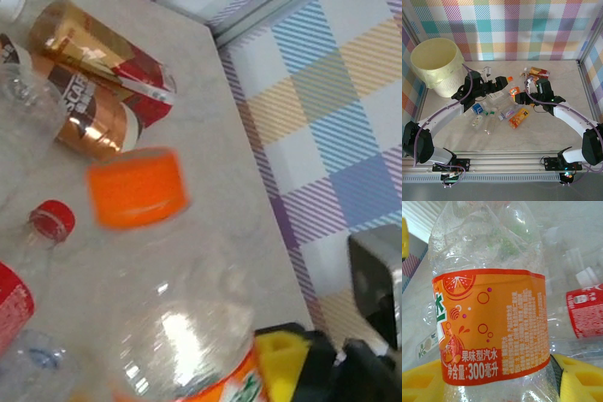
From the lens, the surface at (10, 355) is about 30 centimetres away.
From the lens, the surface at (227, 307) is about 15 centimetres away.
From the lens, the orange cap at (137, 188) is about 14 centimetres away.
